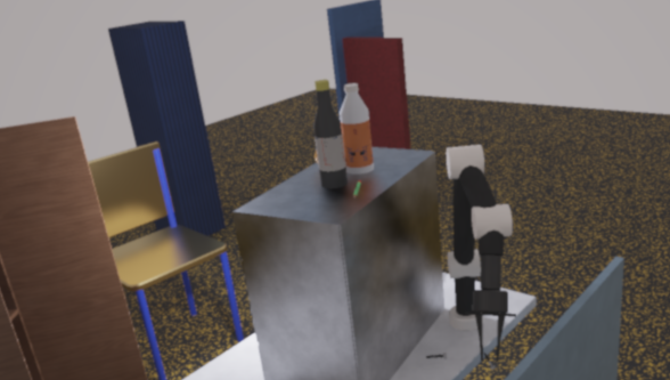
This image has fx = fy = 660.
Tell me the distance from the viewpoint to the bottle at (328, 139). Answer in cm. 143 cm
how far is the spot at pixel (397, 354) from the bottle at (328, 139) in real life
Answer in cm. 53 cm
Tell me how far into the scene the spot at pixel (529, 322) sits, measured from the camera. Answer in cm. 277 cm
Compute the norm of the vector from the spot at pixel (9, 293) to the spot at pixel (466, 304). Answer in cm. 145 cm
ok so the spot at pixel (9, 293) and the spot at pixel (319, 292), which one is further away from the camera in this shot the spot at pixel (9, 293)
